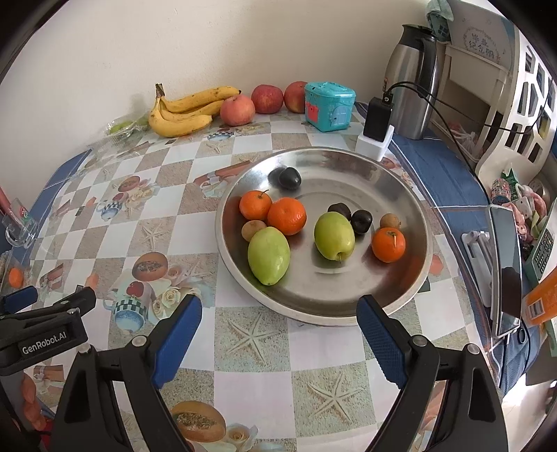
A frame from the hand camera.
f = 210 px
How far is point (x=415, y=139) from where the picture was taken (m)?
0.365 meters
I need to know: is point (x=417, y=319) nearer the camera than point (x=388, y=390) is? True or false?
false
Range to point (x=362, y=366) (m)?
0.151 meters
Say which is more distant from the camera: point (x=429, y=232) or point (x=399, y=294).
point (x=429, y=232)
What depth does the camera see point (x=314, y=288) at (m)?
0.197 meters
